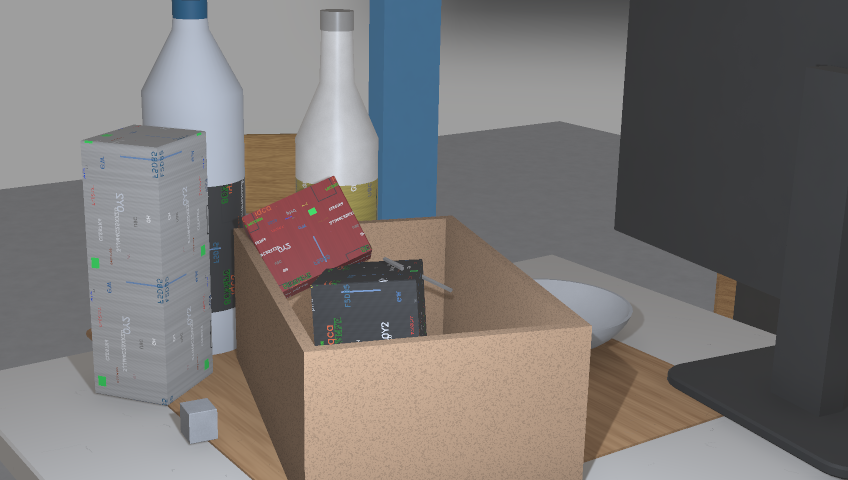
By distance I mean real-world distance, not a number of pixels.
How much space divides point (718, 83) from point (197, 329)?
49.8 cm

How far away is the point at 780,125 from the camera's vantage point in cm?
97.4

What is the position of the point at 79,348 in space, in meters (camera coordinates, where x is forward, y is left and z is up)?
(3.509, 1.026, -0.323)

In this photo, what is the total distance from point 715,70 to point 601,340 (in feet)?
0.848

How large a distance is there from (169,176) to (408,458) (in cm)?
29.8

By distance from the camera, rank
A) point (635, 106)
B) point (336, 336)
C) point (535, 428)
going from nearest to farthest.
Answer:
point (535, 428) → point (336, 336) → point (635, 106)

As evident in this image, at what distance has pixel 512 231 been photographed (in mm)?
4863

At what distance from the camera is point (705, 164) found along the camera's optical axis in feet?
3.484

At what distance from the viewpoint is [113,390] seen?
3.164 ft

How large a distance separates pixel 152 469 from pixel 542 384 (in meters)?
0.288

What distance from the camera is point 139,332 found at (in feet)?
3.087

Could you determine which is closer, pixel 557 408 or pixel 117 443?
pixel 557 408

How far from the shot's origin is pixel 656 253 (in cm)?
460.0

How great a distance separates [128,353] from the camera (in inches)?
37.40

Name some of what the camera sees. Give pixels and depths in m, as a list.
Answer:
- block (198, 420): 0.884 m

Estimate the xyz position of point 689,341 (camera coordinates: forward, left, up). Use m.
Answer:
(1.124, -0.253, -0.097)

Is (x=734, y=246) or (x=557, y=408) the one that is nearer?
(x=557, y=408)

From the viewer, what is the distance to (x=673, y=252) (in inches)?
43.95
